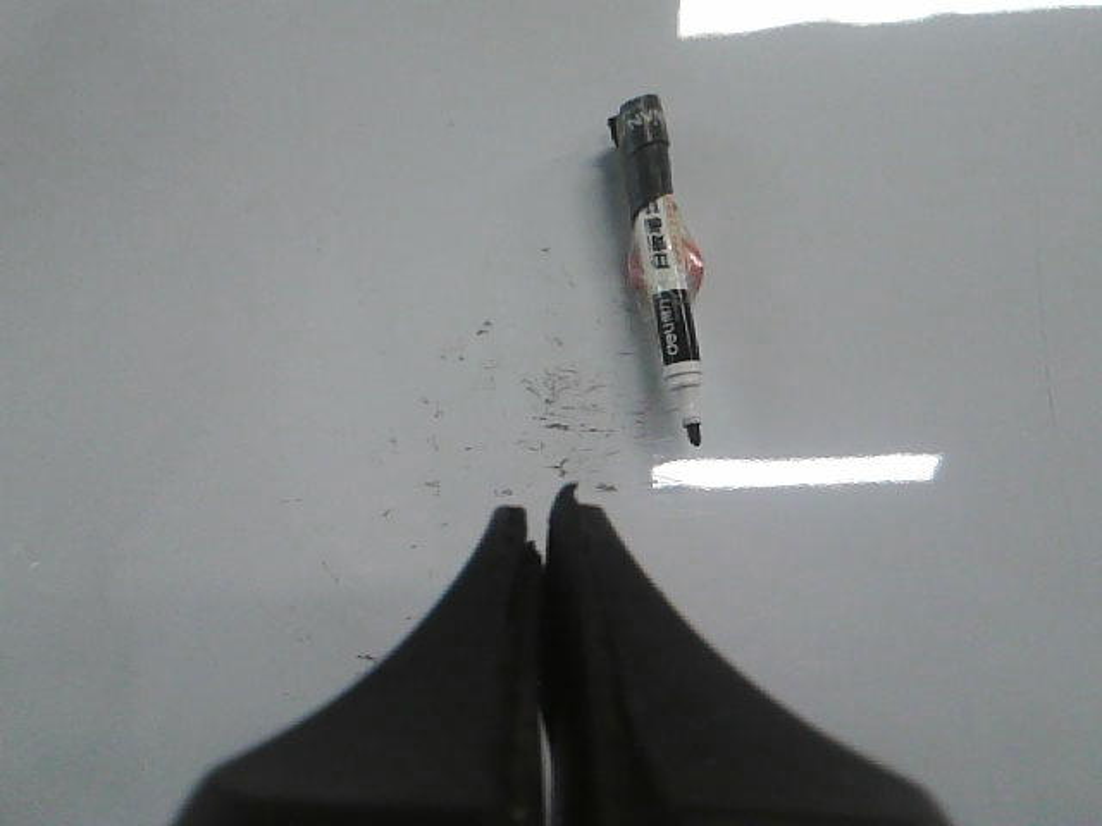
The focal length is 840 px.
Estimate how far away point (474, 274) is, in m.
0.350
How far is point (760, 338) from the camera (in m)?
0.339
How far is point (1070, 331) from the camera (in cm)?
33.3
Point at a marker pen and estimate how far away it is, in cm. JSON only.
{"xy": [663, 258], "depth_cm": 32.2}
